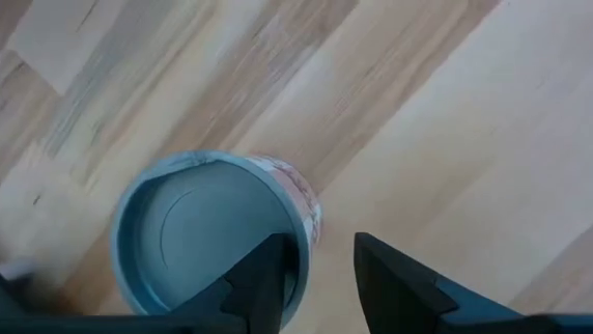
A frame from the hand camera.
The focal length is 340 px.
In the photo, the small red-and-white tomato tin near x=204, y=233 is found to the left of the gripper.
